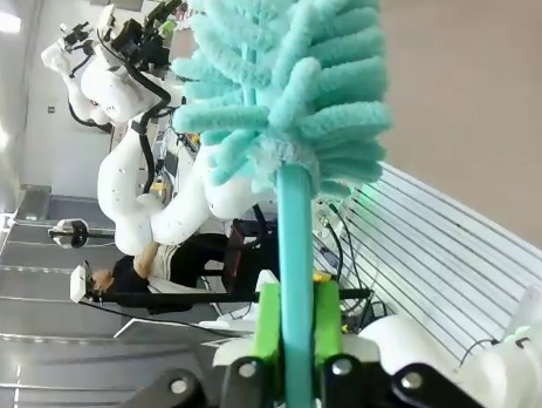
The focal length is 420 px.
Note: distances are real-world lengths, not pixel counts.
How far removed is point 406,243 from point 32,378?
317.7cm

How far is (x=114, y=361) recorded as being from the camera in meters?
3.420

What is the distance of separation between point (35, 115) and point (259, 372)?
628.5 cm

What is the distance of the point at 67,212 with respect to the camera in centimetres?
550.3

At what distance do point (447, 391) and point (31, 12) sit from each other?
5856 millimetres

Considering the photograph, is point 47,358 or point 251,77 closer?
point 251,77

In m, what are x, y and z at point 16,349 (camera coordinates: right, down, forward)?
(-2.173, 1.230, 2.992)

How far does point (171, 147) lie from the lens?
3026mm

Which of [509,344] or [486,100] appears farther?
[486,100]

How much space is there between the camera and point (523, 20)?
1.712 ft

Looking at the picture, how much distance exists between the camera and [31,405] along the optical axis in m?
2.551

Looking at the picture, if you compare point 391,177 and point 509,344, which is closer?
point 509,344

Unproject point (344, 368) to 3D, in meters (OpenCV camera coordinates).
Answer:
(0.018, 0.041, 0.099)

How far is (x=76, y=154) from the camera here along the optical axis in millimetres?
5707

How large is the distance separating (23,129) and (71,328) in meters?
3.276

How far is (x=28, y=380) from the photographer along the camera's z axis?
2.760m

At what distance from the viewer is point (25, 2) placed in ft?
13.187

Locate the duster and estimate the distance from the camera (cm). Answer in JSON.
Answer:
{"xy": [286, 46], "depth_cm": 11.8}
